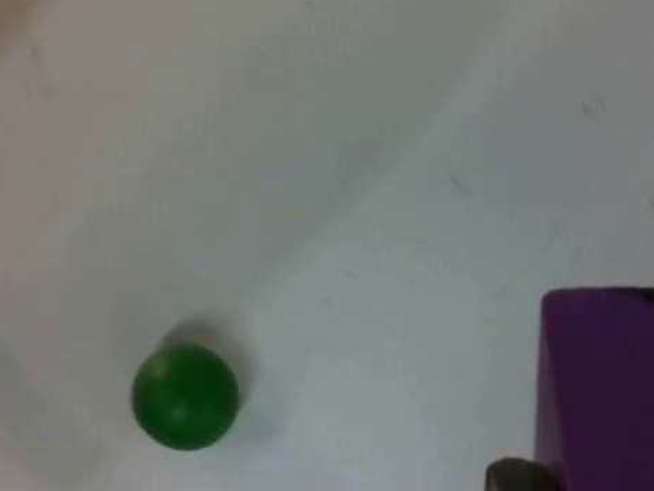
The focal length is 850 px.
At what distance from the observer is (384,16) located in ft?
1.214

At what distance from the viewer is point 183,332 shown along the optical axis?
37.1 cm

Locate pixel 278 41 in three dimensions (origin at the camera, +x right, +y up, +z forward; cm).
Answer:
(-2.1, 8.8, 37.2)

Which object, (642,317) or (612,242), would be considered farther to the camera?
(612,242)

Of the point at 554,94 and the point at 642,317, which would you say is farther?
the point at 554,94

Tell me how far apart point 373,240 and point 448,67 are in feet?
0.263

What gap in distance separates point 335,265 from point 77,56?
0.473 ft

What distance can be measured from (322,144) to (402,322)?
0.278ft

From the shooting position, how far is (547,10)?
0.367m

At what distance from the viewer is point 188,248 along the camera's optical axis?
37.2 cm

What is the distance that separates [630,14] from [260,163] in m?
0.168

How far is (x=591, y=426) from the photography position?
11.7 cm

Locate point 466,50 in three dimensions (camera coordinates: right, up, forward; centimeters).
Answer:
(5.9, 8.3, 36.9)

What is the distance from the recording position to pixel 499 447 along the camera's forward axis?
36.4 centimetres

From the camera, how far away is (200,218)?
372mm

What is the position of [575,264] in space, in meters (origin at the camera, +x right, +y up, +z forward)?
(0.106, -0.008, 0.365)

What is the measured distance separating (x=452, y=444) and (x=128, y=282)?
158mm

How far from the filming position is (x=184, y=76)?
0.374m

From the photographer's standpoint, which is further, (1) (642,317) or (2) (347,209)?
(2) (347,209)

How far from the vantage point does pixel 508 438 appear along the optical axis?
36.3cm

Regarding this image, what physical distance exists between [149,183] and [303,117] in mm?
73
